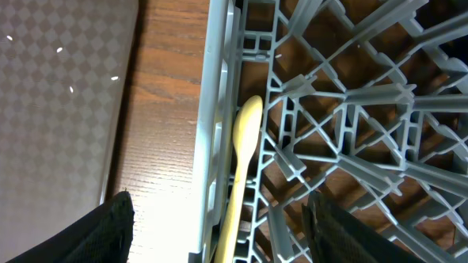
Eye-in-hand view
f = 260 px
Along the tool axis, the pale yellow spoon sits beyond the tool tip by 0.116 m.
The lateral correction needed for the pale yellow spoon is to the right.
